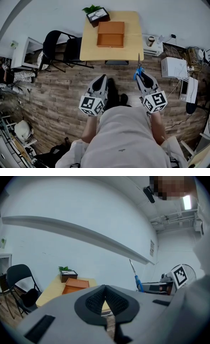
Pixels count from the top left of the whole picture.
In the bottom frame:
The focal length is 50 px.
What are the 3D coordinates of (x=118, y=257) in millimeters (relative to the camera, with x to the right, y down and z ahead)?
(298, -61, 1126)

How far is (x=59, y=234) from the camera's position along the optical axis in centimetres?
64.9

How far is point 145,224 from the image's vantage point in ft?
4.49

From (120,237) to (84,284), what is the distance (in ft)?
3.08

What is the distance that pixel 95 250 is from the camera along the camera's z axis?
0.91m

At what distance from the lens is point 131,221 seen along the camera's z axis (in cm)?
105.4

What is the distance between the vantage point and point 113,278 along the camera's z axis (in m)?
1.14

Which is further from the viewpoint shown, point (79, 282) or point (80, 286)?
point (79, 282)

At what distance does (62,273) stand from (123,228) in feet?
4.17

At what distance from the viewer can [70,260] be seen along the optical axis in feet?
2.51

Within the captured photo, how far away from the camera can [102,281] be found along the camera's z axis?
1030mm

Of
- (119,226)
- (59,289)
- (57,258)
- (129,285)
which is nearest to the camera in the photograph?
(59,289)

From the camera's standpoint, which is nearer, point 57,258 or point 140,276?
point 57,258

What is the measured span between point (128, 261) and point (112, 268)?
48.6 cm

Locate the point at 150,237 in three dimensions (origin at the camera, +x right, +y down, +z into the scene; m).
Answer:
(1.681, -0.836, 1.529)

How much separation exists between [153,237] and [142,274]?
1651 millimetres

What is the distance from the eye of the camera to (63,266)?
727 mm
